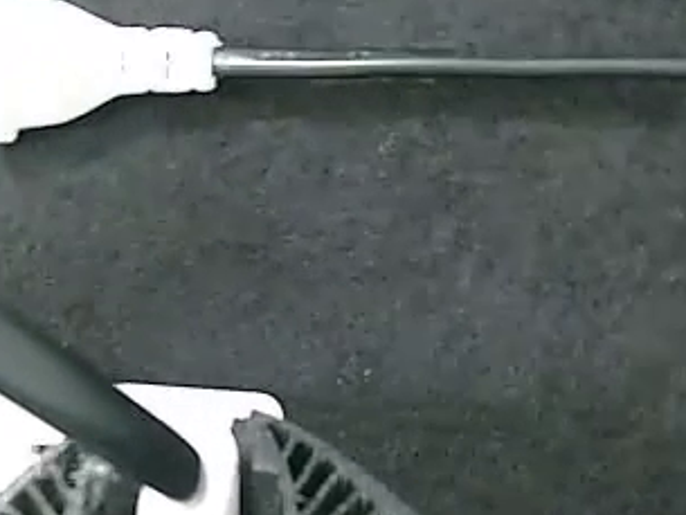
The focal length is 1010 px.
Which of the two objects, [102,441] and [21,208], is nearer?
[102,441]

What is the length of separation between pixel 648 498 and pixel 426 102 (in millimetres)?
67

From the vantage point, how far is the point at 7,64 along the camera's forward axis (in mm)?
161

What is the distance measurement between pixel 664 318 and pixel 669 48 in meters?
0.040

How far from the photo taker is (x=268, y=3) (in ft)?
0.537

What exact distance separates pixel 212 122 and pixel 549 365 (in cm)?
6.4

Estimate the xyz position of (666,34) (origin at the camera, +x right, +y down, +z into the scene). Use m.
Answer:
(0.048, -0.033, 0.155)

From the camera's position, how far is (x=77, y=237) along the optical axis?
6.36 inches

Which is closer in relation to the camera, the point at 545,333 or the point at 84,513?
the point at 84,513

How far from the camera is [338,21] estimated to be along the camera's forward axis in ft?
0.531

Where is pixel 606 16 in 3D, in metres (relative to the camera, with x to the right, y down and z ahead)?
(0.039, -0.036, 0.157)

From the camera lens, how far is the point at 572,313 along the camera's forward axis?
0.150 metres

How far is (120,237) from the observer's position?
0.161 meters

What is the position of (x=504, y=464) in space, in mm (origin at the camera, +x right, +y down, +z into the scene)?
(24, 30, 148)

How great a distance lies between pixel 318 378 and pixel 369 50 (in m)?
0.051

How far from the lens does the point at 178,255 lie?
159 mm

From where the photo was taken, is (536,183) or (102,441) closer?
(102,441)

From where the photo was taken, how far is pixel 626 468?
0.146 metres

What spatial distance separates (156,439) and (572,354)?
0.071 meters

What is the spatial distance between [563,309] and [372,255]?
2.9 cm

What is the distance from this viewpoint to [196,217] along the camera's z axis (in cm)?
16.0
